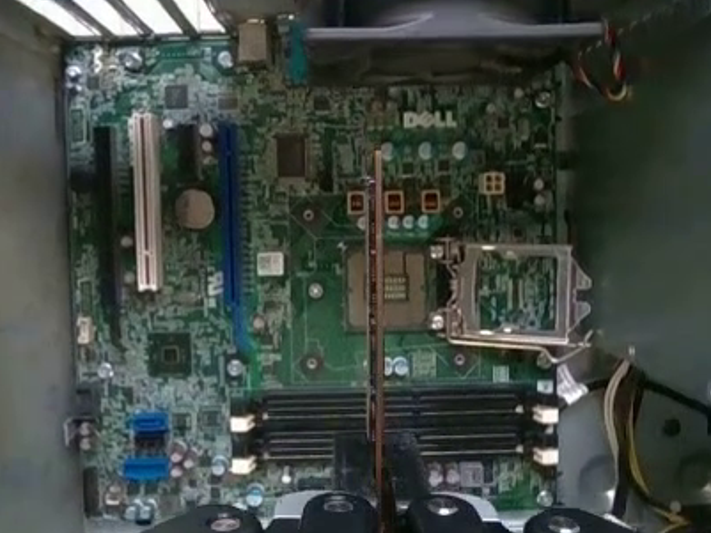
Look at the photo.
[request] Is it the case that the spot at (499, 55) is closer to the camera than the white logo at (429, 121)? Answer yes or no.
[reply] Yes.
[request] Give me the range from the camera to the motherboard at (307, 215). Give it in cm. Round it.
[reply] 35 centimetres.
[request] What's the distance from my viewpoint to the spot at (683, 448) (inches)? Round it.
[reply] 15 inches.
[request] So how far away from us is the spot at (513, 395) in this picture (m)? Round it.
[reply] 0.36 metres.
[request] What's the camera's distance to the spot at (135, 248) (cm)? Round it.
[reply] 34 centimetres.
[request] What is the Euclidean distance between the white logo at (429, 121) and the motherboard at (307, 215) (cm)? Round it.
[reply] 8 centimetres.
